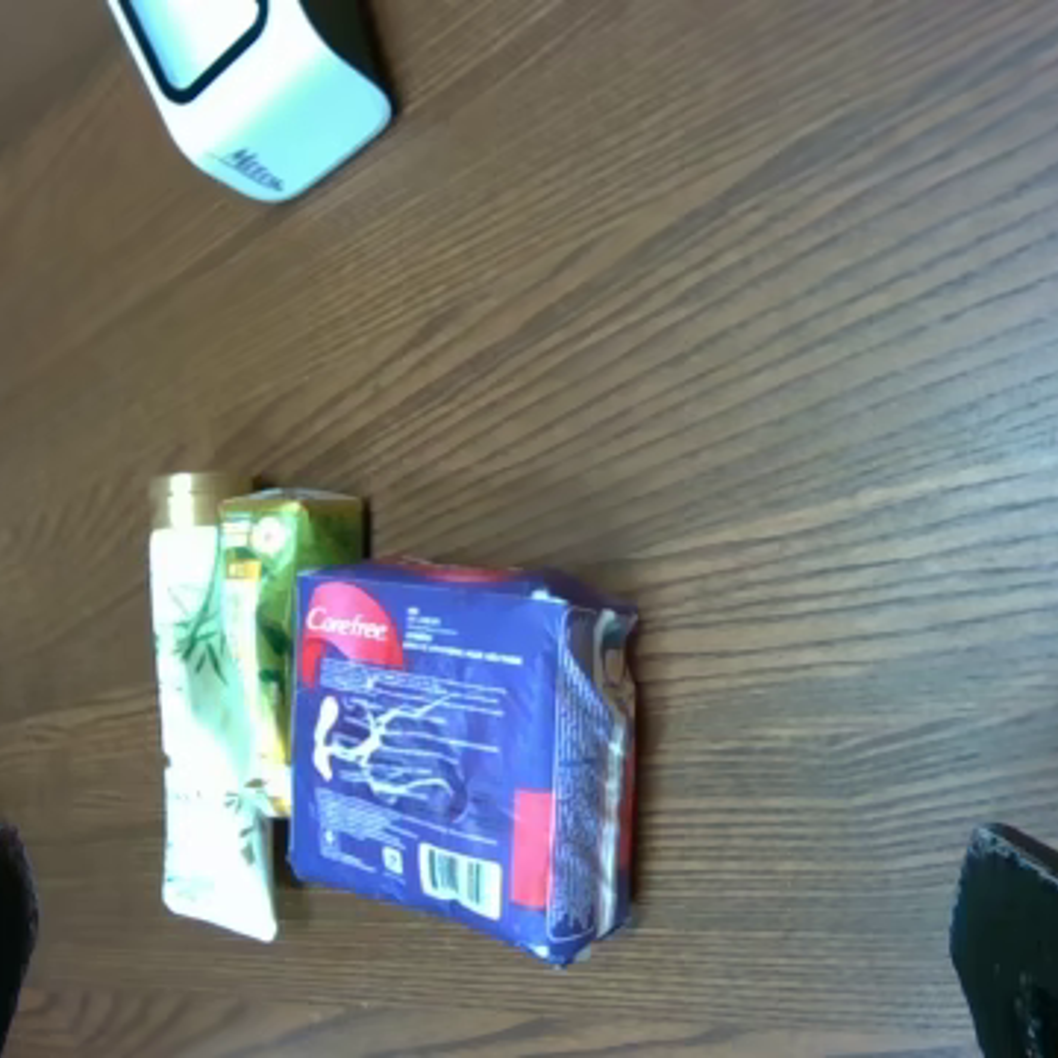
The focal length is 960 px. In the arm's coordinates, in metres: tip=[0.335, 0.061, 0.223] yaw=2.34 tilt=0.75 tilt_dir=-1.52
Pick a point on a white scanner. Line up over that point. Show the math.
White scanner: at (257, 69)
Going straight down, the gripper lands at: (935, 670)
Error right in the picture ≈ -0.244 m
Error up in the picture ≈ 0.233 m
Picture right, in the arm's axes = (cos(yaw), sin(yaw)) = (cos(2.34), sin(2.34)) = (-0.696, 0.718)
Picture up, in the arm's axes = (-sin(yaw), cos(yaw)) = (-0.718, -0.696)
Move = error right × picture right + error up × picture up = -0.244 × (-0.696, 0.718) + 0.233 × (-0.718, -0.696) = (0.003, -0.337) m
New position = tip + move = (0.335, 0.061) + (0.003, -0.337) = (0.338, -0.276) m
Distance to move = √(0.003² + (-0.337)²) = 0.337 m
Lined up to begin with (within 0.02 m)? 0.337 ≥ 0.02, so no
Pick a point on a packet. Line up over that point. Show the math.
Packet: at (459, 818)
Going straight down, the gripper lands at: (935, 670)
Error right in the picture ≈ -0.134 m
Error up in the picture ≈ -0.052 m
Picture right, in the arm's axes = (cos(yaw), sin(yaw)) = (cos(2.34), sin(2.34)) = (-0.696, 0.718)
Picture up, in the arm's axes = (-sin(yaw), cos(yaw)) = (-0.718, -0.696)
Move = error right × picture right + error up × picture up = -0.134 × (-0.696, 0.718) + (-0.052) × (-0.718, -0.696) = (0.131, -0.060) m
New position = tip + move = (0.335, 0.061) + (0.131, -0.060) = (0.466, 0.001) m
Distance to move = √(0.131² + (-0.060)²) = 0.144 m
Lined up to begin with (within 0.02 m)? 0.144 ≥ 0.02, so no
